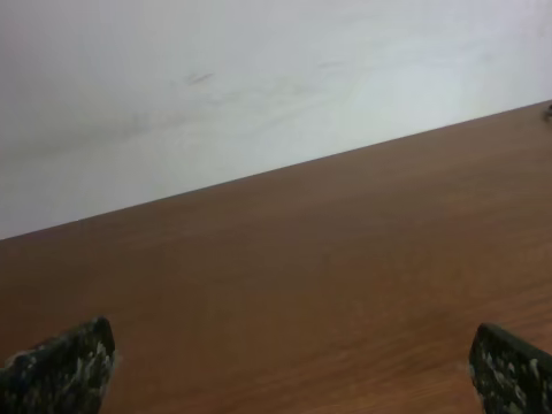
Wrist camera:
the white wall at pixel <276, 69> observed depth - 56.3 cm
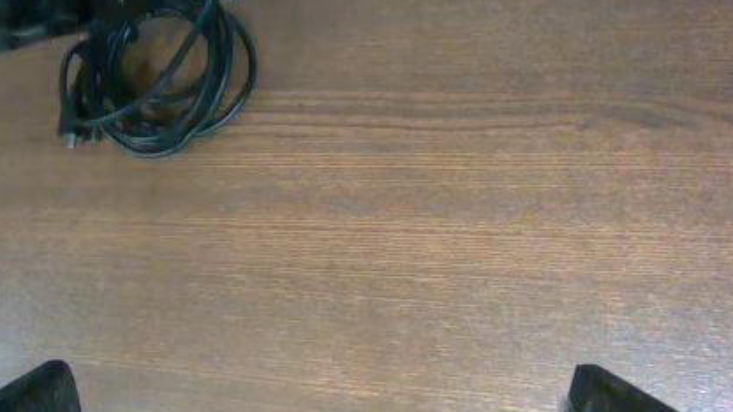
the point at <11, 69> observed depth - 46.4 cm
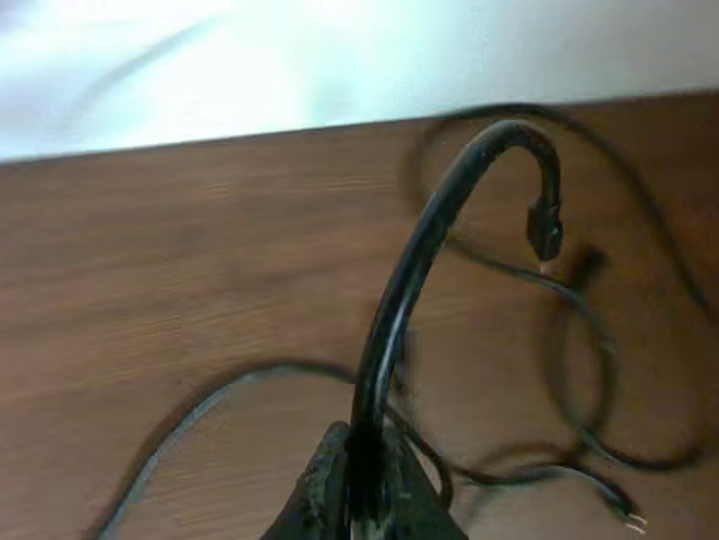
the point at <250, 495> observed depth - 28.9 cm
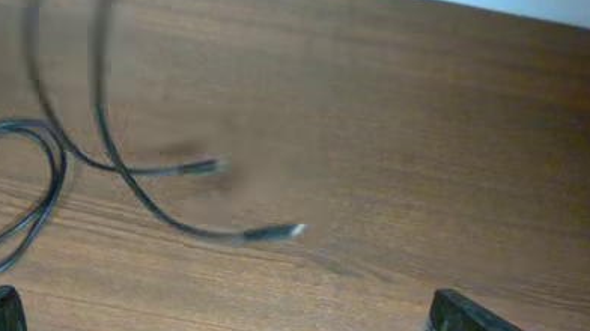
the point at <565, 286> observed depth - 59.5 cm
